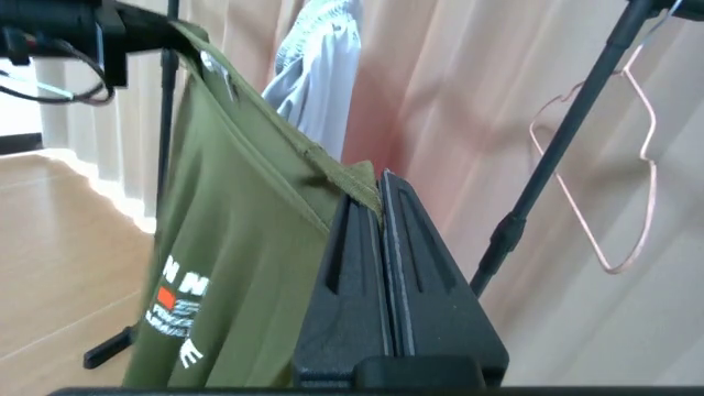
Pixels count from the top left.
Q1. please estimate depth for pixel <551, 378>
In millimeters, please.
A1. 755

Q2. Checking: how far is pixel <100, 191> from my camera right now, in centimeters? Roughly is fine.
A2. 136

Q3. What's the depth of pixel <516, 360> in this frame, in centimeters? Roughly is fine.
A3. 78

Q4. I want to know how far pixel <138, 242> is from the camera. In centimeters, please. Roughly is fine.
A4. 128

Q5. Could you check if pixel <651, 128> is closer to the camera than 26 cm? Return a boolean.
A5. false

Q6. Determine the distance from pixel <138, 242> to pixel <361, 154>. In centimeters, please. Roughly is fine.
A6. 96

